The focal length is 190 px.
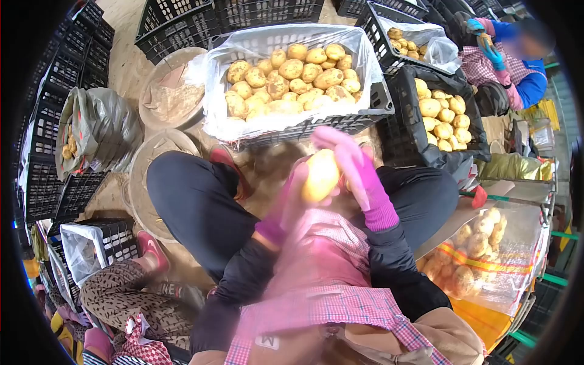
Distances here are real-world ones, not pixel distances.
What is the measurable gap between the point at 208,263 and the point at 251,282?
9.0 cm

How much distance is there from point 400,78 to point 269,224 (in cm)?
60.3

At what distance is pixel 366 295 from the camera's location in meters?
0.243

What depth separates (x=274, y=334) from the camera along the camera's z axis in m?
0.166

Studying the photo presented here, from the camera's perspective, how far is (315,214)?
0.422 m

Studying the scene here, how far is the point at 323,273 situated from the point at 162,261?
64.2 centimetres

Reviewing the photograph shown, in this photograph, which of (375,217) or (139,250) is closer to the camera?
(375,217)

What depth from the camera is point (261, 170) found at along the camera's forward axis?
684mm

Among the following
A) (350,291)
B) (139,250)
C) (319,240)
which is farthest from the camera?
(139,250)

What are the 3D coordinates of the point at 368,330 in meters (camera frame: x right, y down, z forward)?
(0.086, 0.184, 0.169)

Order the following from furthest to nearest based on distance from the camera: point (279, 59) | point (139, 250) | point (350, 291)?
1. point (139, 250)
2. point (279, 59)
3. point (350, 291)

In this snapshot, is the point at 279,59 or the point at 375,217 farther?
the point at 279,59

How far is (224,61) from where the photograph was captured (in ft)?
1.587

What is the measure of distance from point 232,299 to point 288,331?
151mm

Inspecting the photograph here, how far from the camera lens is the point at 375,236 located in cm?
30.3

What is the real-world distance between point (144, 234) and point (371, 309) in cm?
86.8

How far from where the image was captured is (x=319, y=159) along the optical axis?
275 mm

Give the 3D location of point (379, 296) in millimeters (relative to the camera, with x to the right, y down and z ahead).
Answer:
(127, 179, 240)

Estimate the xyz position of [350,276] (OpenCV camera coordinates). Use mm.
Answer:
(102, 187, 335)

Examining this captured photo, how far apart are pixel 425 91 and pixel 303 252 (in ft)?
2.131

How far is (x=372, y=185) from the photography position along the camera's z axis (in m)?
0.273

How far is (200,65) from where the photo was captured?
394 mm

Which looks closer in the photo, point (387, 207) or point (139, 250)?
point (387, 207)
